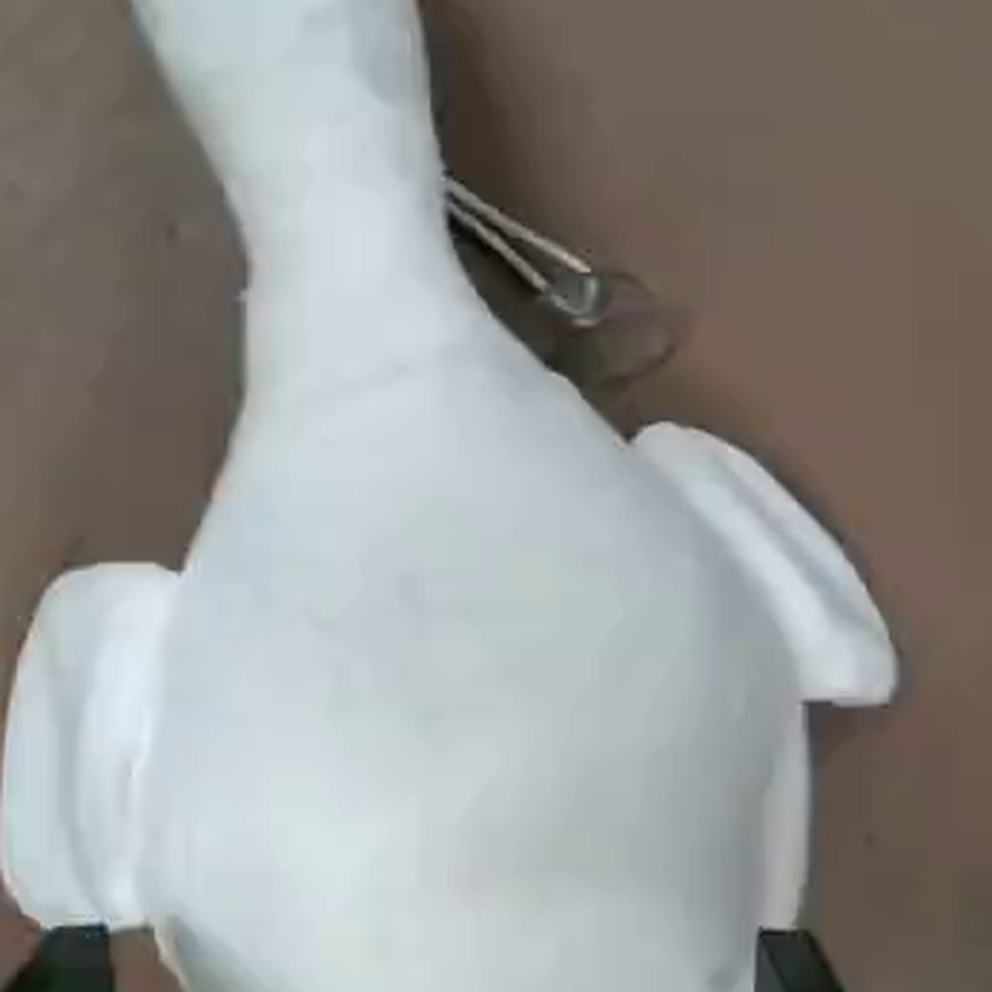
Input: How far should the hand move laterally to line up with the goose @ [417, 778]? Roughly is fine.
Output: left 3 mm
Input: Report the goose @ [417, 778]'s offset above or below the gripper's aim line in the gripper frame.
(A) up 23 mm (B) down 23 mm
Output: A
